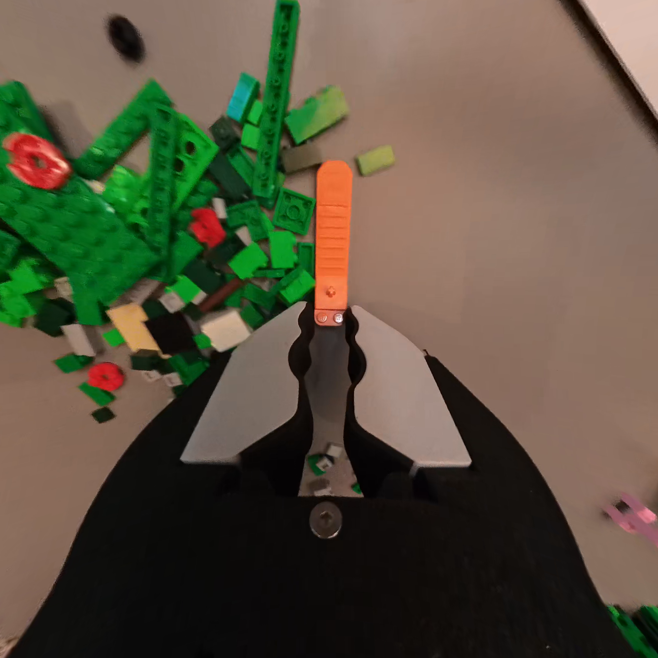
the spot at pixel (35, 352) range from camera (inches): 5.6
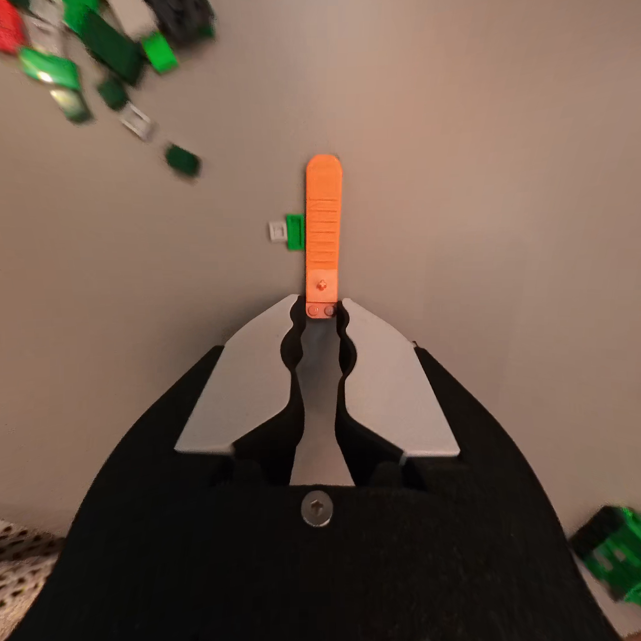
the spot at pixel (518, 136) range from camera (inches): 4.9
